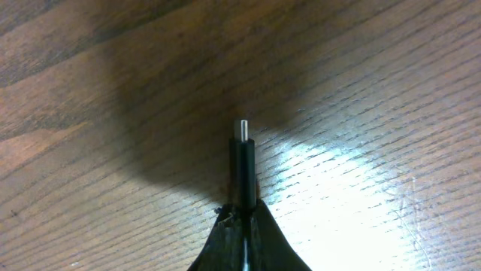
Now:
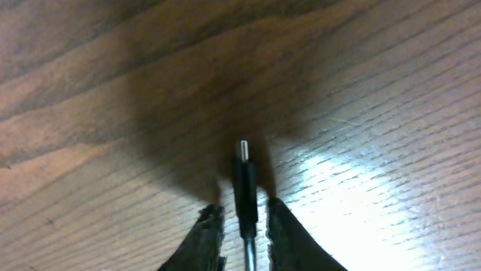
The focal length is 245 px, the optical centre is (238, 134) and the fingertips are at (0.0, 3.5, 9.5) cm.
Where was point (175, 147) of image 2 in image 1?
[144, 130]
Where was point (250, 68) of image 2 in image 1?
[219, 44]
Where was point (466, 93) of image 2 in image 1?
[441, 69]
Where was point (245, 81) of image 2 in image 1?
[214, 58]
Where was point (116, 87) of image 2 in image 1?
[76, 66]
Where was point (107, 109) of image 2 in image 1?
[67, 90]
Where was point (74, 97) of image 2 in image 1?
[29, 77]
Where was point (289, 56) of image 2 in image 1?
[259, 30]
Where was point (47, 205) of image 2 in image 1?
[10, 196]
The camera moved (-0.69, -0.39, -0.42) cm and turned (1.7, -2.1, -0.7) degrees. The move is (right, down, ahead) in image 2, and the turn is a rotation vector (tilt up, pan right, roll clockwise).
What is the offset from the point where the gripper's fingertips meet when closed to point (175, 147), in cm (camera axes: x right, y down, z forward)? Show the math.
Match in image 1: (144, 130)
Lens distortion: small
With the camera's turn undone = (144, 130) rotated by (-1.7, 2.1, 0.7) degrees = (154, 136)
Shift in x = 154 - 175 = -21 px
Pixels from centre = 154 - 238 = -84 px
Depth = (focal length * move right - pixels from centre * move ahead) / shift = (245 * (-0.69) - (-84) * (-0.42)) / (-21) = (-169.05 - 35.28) / (-21) = -204.33 / (-21) = 9.7 cm
Right of the camera = (x - centre x) * depth / focal length = (175 - 238) * 9.7 / 245 = -2.5 cm
Down from the camera = (y - centre y) * depth / focal length = (147 - 134) * 9.7 / 245 = 0.5 cm
From the fingertips = (right, down, depth) - fingertips = (-2.5, 0.5, 9.7) - (0.0, 3.5, 9.5) = (-2.5, -3.0, 0.2) cm
If I closed now, would that point be between the fingertips? no
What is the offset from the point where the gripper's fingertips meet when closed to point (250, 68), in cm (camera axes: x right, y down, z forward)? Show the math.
Match in image 1: (219, 44)
Lens distortion: small
With the camera's turn undone = (219, 44) rotated by (-1.7, 2.1, 0.7) degrees = (229, 52)
Shift in x = 229 - 250 = -21 px
Pixels from centre = 229 - 238 = -9 px
Depth = (focal length * move right - pixels from centre * move ahead) / shift = (245 * (-0.69) - (-9) * (-0.42)) / (-21) = (-169.05 - 3.78) / (-21) = -172.83 / (-21) = 8.2 cm
Right of the camera = (x - centre x) * depth / focal length = (250 - 238) * 8.2 / 245 = 0.4 cm
Down from the camera = (y - centre y) * depth / focal length = (68 - 134) * 8.2 / 245 = -2.2 cm
From the fingertips = (right, down, depth) - fingertips = (0.4, -2.2, 8.2) - (0.0, 3.5, 9.5) = (0.4, -5.7, -1.3) cm
If I closed now, would that point be between the fingertips? no
